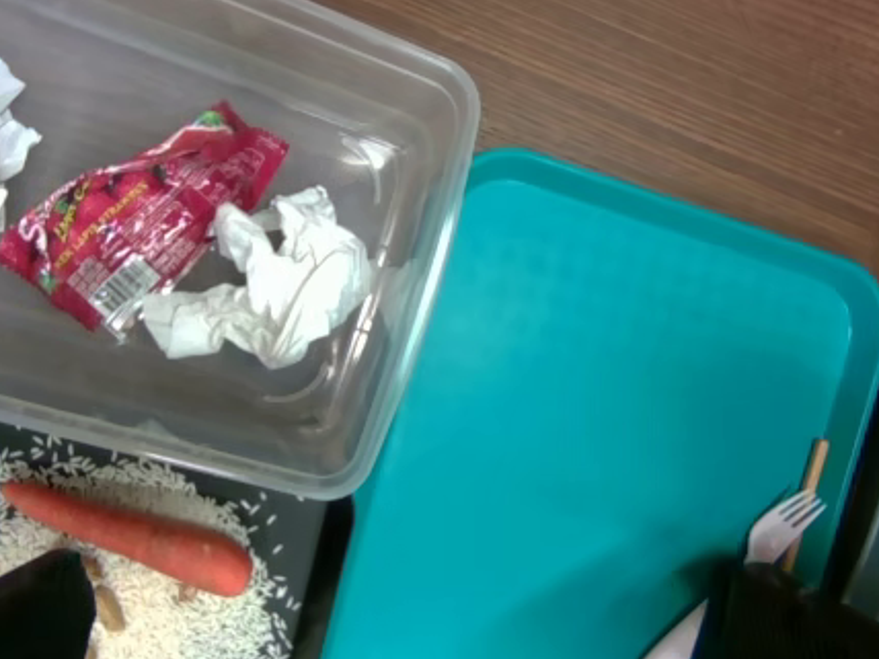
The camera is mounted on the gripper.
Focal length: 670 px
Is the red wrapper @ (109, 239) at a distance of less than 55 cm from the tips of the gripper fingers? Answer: Yep
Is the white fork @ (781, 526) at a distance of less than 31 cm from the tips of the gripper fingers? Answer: Nope
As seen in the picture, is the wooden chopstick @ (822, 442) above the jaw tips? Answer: Yep
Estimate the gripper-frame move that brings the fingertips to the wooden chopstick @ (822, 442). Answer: 26.2 cm to the right, 16.5 cm down, 28.2 cm forward
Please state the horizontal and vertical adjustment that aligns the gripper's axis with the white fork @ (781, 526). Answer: 23.4 cm to the right, 21.2 cm down
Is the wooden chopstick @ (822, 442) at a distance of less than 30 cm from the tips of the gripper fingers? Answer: Nope
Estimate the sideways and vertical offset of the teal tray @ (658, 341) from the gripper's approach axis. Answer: 14.9 cm to the right, 9.9 cm down
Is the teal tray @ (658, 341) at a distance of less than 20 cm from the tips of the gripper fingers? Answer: Nope
